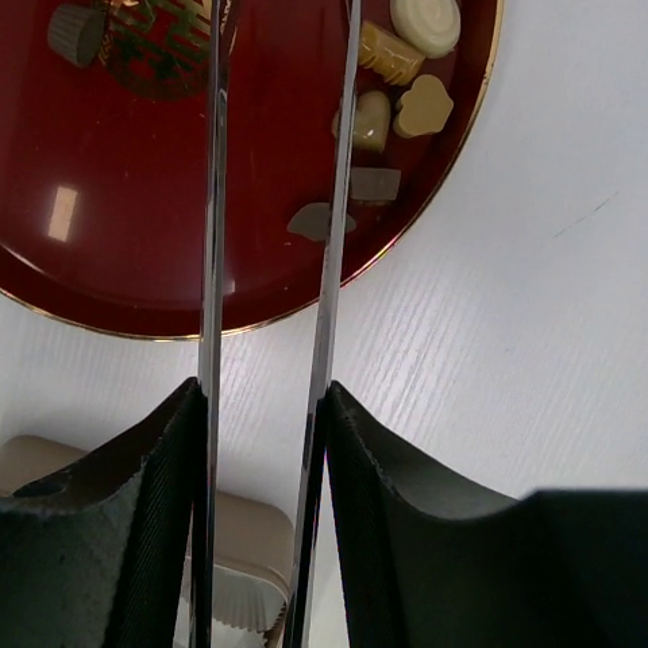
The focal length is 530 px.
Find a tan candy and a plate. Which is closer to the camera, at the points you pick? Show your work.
Tan candy: pixel (385, 53), depth ~ 23.1 cm
Plate: pixel (58, 181), depth ~ 26.7 cm
Compare the depths: 23.1 < 26.7
Closer: tan candy
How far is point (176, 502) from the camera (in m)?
0.099
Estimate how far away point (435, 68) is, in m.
0.247
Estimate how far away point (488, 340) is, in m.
0.284
